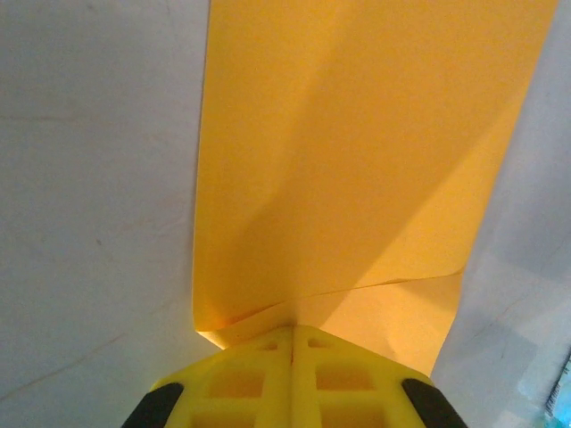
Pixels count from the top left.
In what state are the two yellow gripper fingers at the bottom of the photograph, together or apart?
Together, touching
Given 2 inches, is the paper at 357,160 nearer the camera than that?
no
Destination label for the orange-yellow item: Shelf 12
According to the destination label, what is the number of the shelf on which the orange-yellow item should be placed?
Shelf 12
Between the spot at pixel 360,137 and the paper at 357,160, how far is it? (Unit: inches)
0.2 inches
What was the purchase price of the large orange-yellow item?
The photograph cannot show this.
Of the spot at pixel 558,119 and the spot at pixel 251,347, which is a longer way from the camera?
the spot at pixel 558,119
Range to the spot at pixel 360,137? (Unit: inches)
3.3 inches
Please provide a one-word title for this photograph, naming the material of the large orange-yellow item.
Paper
